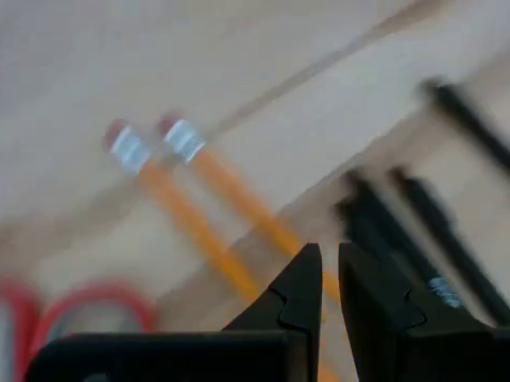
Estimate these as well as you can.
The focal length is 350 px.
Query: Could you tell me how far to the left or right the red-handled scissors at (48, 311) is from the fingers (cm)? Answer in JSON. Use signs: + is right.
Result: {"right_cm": -9.9}
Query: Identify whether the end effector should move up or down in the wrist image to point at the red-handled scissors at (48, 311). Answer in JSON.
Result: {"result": "down"}
